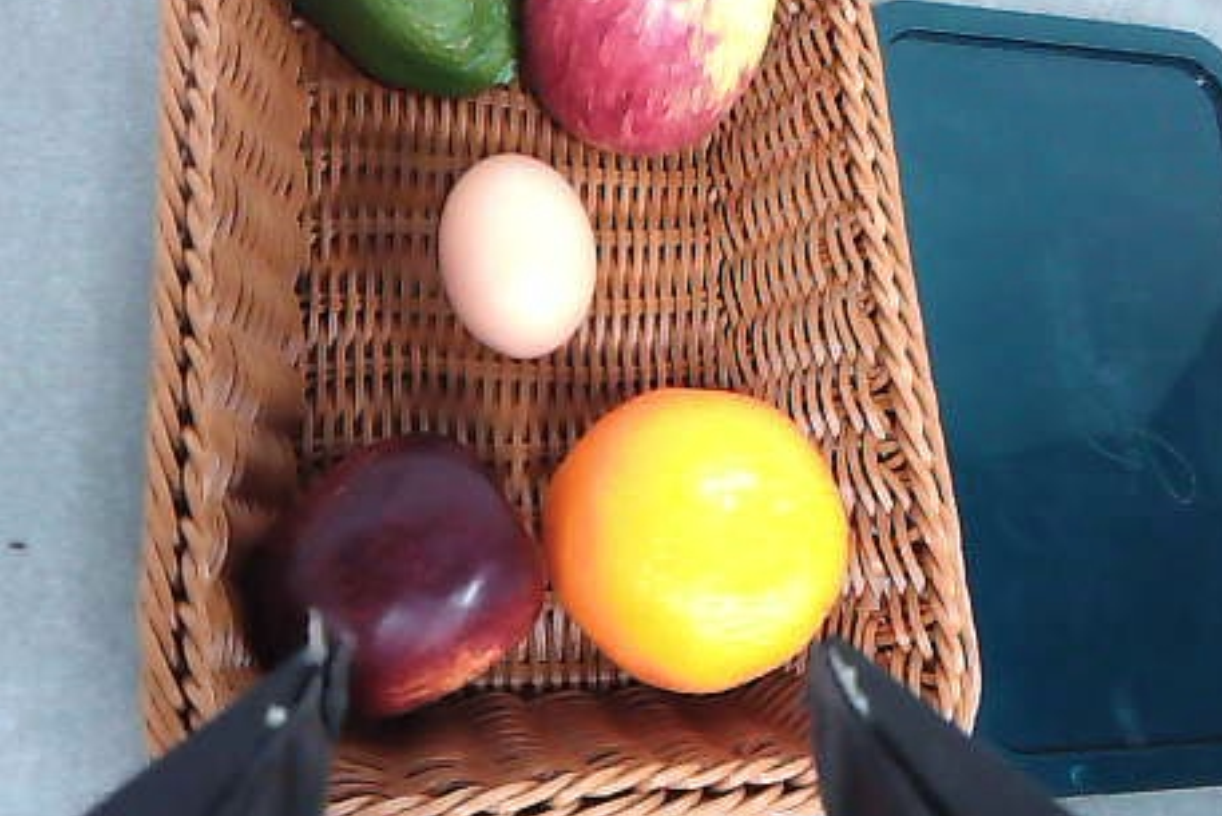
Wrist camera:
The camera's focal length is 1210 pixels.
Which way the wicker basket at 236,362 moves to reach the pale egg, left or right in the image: right.
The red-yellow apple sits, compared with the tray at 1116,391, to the left in the photo.
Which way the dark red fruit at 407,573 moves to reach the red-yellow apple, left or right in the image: right.
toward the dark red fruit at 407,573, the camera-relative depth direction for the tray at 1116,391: closer
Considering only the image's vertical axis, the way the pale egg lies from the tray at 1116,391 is up.
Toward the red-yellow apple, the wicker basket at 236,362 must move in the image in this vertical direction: up.
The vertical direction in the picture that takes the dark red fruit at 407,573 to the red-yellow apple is up.
